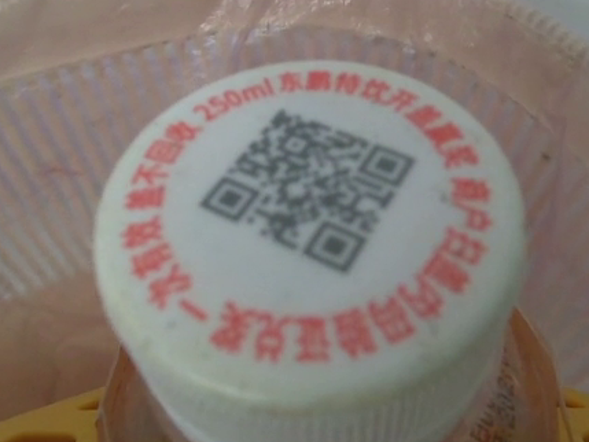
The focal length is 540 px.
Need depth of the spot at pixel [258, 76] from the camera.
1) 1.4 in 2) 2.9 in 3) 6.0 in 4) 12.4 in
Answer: 2) 2.9 in
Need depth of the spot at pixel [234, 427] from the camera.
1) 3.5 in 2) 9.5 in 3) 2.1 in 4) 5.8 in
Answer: 3) 2.1 in
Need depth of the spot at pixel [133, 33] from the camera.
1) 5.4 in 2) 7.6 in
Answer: 1) 5.4 in
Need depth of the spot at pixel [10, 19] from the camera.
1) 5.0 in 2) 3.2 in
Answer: 1) 5.0 in
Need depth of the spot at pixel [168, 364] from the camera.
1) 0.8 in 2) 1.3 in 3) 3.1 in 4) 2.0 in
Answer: 4) 2.0 in
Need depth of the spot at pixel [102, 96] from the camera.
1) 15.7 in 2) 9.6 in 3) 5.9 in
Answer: 3) 5.9 in
